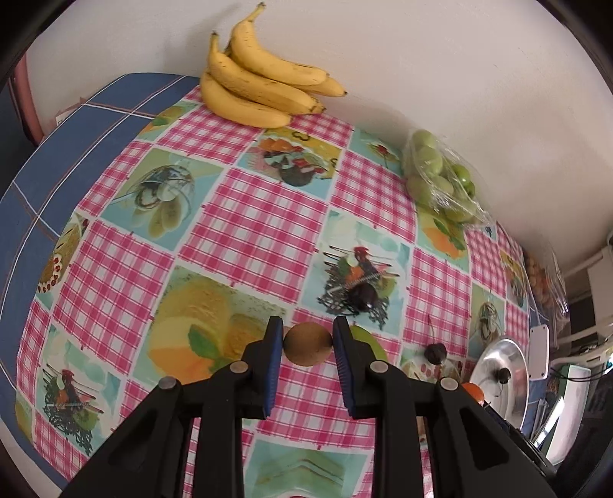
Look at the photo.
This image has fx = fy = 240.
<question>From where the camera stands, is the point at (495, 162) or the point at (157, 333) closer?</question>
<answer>the point at (157, 333)</answer>
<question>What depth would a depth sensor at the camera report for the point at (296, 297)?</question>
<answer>22.1 cm</answer>
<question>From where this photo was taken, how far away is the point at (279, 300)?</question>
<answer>21.5 cm</answer>
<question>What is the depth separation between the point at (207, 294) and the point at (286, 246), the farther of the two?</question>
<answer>3.8 cm</answer>
